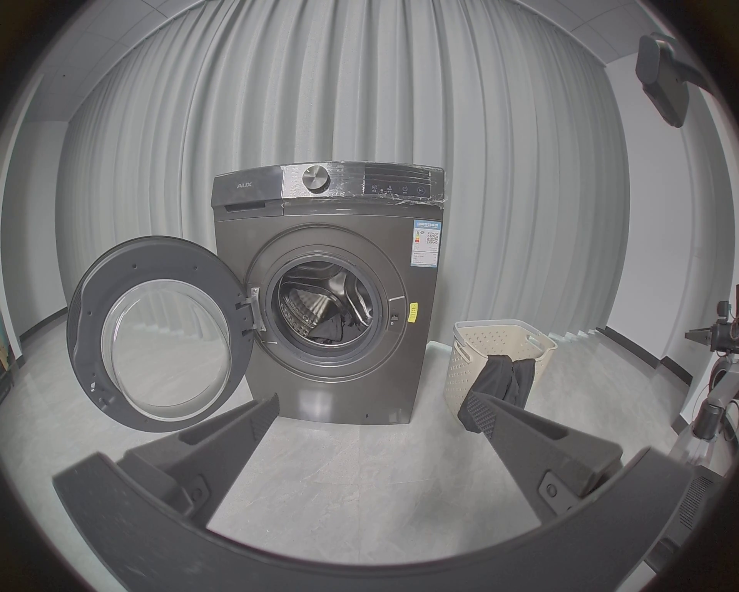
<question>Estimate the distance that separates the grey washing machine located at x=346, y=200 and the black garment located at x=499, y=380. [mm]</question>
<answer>Measured in 3D, the distance from the grey washing machine located at x=346, y=200 to the black garment located at x=499, y=380 is 645 millimeters.</answer>
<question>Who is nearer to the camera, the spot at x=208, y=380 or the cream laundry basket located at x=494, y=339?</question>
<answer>Between the spot at x=208, y=380 and the cream laundry basket located at x=494, y=339, the one more in the foreground is the spot at x=208, y=380.</answer>
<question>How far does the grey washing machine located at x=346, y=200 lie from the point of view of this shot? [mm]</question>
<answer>The grey washing machine located at x=346, y=200 is at a depth of 417 millimeters.</answer>
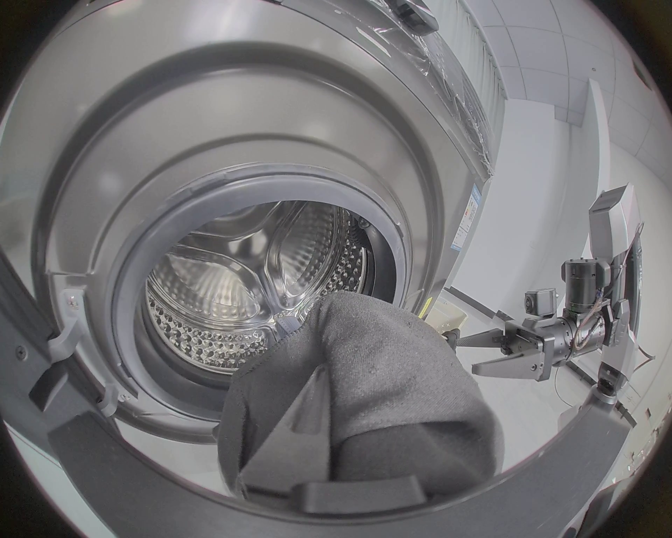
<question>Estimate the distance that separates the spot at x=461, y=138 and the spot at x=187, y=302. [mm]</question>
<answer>Measured in 3D, the distance from the spot at x=461, y=138 to the spot at x=187, y=302 is 569 millimeters.</answer>
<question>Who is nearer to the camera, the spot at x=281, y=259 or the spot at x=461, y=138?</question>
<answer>Between the spot at x=281, y=259 and the spot at x=461, y=138, the one more in the foreground is the spot at x=461, y=138.</answer>
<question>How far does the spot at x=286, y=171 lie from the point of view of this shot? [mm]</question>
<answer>The spot at x=286, y=171 is at a depth of 98 millimeters.</answer>
